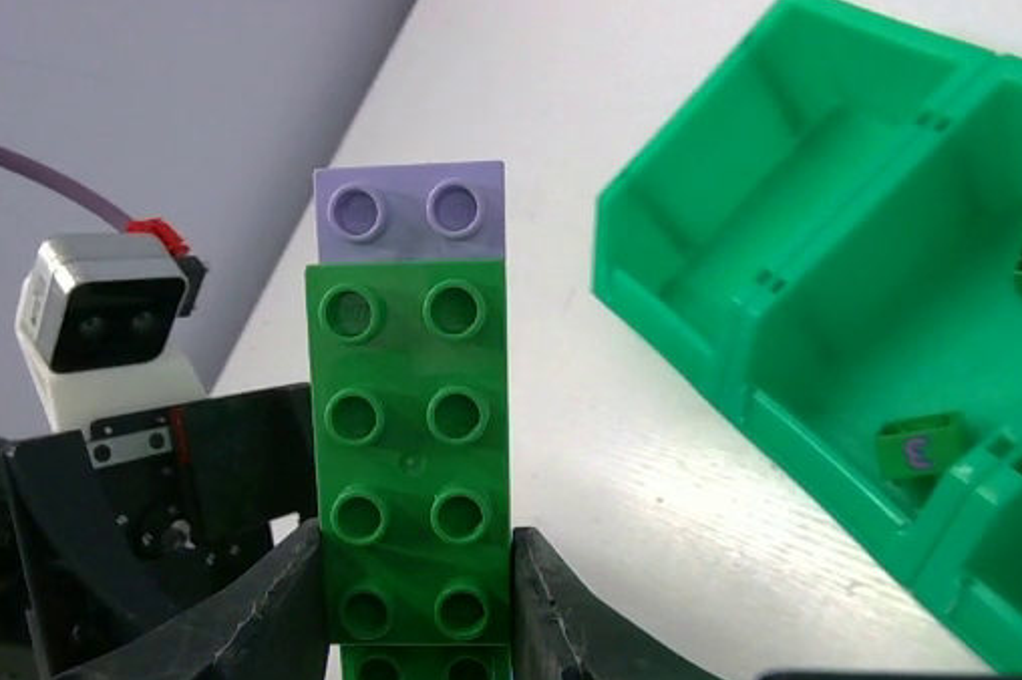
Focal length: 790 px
* **the long green brick at [405, 334] width (real):** 3.2 centimetres.
* **the long green brick at [405, 334] distance from viewpoint:** 13.0 centimetres.
